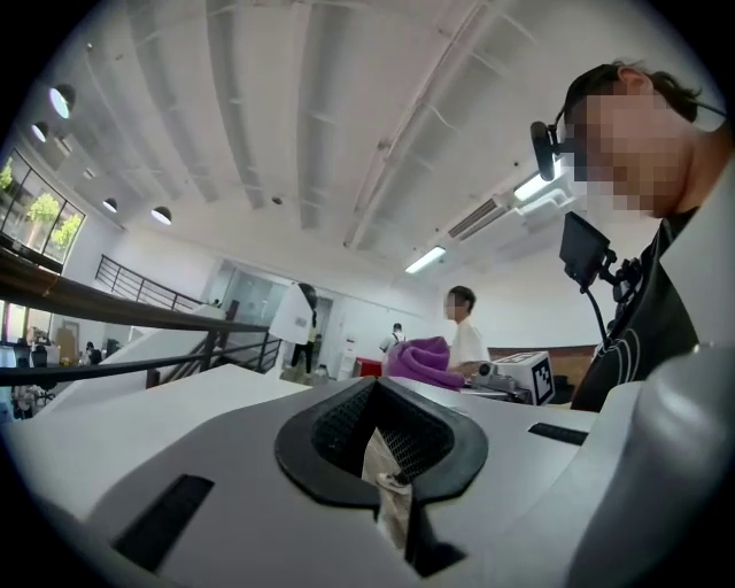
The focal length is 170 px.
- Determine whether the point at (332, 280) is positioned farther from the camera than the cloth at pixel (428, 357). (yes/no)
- Yes
